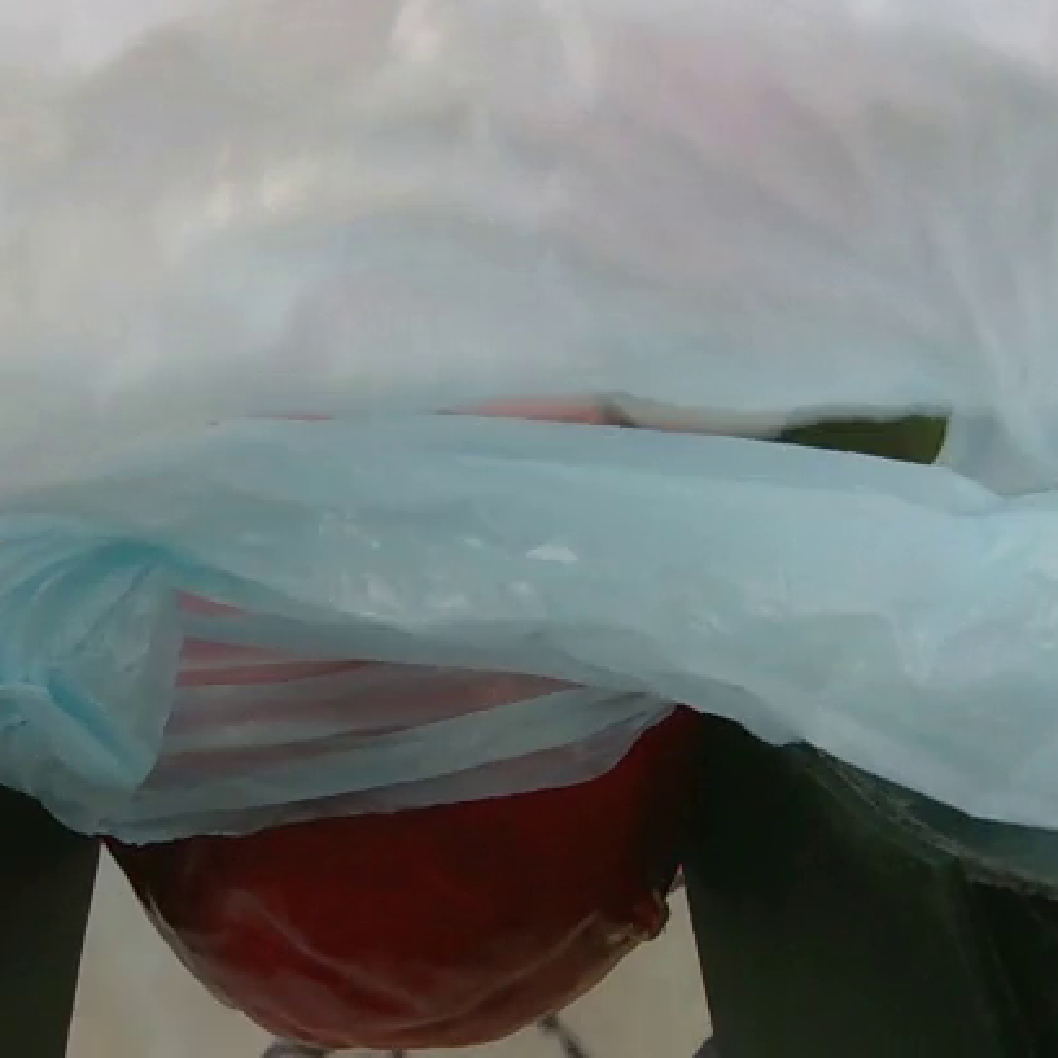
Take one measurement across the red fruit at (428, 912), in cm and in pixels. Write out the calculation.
Physical size ≈ 5.1 cm
Edge pixels: (191, 968), (681, 854)
Size in the image = √((681 − 191)² + (968 − 854)²) = 503 px
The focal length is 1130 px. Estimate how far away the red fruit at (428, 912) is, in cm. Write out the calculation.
Distance = focal length × physical size ÷ size in the image = 1130 × 5.1 ÷ 503 = 11.5 cm
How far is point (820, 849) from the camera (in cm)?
9.5
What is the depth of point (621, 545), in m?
0.113
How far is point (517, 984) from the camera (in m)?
0.108
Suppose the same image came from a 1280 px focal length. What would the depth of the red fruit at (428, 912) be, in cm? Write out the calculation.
Distance = focal length × physical size ÷ size in the image = 1280 × 5.1 ÷ 503 = 13.0 cm
